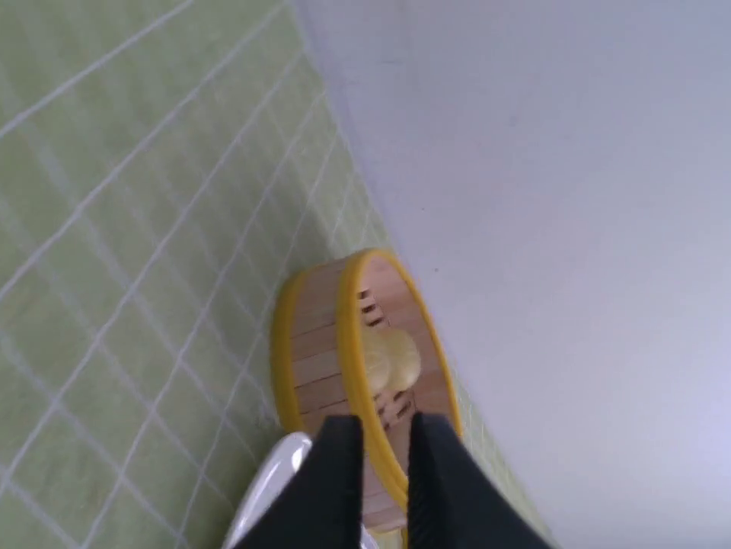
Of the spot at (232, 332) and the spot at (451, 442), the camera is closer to the spot at (451, 442).
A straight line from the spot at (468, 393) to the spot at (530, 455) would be 164 mm long.
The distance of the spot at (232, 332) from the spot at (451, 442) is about 365 mm.
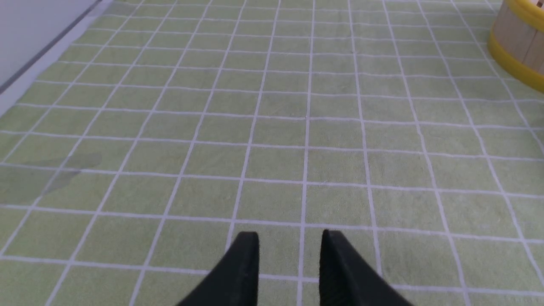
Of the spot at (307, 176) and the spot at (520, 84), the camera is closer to the spot at (307, 176).
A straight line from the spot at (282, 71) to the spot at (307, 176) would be 157 mm long.
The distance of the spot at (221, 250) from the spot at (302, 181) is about 83 mm.
